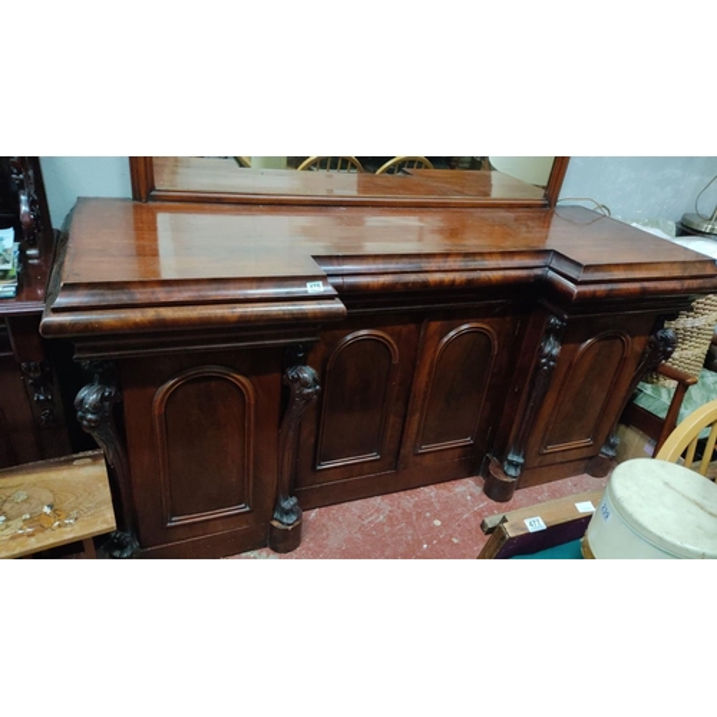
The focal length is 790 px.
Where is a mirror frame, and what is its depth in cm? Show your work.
Location: (172, 195)
Endpoints: (134, 191), (555, 195)
Span in pixels = √((555 - 134)² + (195 - 191)²) = 421 px
Actual span ≈ 137.0 cm
Distance from the camera = focal length · actual span / span in pixels = 790 · 137.0 / 421 = 257.1 cm
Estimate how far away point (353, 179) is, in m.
2.939
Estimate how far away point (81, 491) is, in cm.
234.9
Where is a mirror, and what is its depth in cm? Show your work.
Location: (350, 178)
Endpoints: (135, 178), (561, 182)
Span in pixels = √((561 - 135)² + (182 - 178)²) = 426 px
Actual span ≈ 157.4 cm
Distance from the camera = focal length · actual span / span in pixels = 790 · 157.4 / 426 = 291.9 cm
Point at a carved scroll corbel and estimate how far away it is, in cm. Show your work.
Location: (288, 456)
Endpoints: (281, 551), (301, 352)
Span in pixels = √((301 - 281)² + (551 - 352)²) = 200 px
Actual span ≈ 63.2 cm
Distance from the camera = focal length · actual span / span in pixels = 790 · 63.2 / 200 = 249.6 cm
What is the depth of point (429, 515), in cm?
295.7
